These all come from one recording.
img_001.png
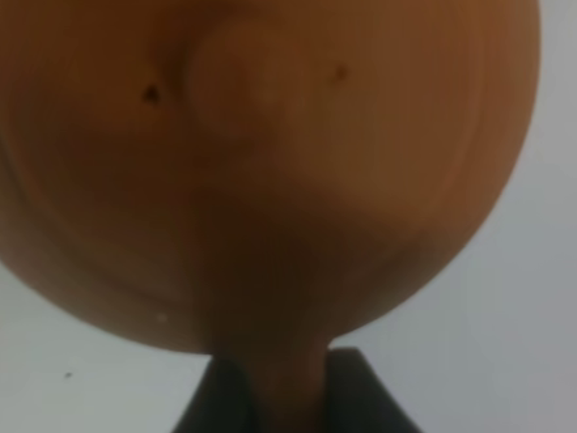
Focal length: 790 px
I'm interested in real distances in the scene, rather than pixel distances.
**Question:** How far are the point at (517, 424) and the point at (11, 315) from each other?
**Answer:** 32.6 centimeters.

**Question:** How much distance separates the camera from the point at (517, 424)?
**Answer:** 45.4 centimeters.

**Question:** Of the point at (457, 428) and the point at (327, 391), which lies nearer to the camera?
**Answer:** The point at (327, 391).

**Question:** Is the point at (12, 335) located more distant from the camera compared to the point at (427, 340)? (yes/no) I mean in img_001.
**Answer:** No.

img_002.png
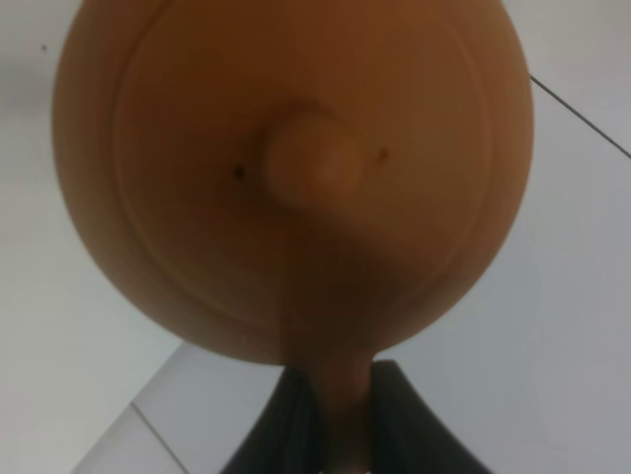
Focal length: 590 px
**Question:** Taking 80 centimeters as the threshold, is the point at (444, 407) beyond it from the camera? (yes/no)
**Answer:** No.

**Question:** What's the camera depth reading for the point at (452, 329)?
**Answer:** 42.2 centimeters.

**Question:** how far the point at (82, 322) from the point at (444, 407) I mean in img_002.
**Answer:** 26.9 centimeters.

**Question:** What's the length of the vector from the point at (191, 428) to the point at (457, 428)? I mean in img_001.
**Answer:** 40.9 centimeters.

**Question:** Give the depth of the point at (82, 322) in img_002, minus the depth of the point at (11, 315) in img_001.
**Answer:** 6.6 centimeters.

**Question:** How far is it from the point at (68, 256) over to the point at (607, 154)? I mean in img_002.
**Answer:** 34.1 centimeters.

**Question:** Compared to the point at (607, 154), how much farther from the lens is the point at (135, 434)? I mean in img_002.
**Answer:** 6.5 centimeters.

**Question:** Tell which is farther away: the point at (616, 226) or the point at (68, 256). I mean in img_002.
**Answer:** The point at (616, 226).

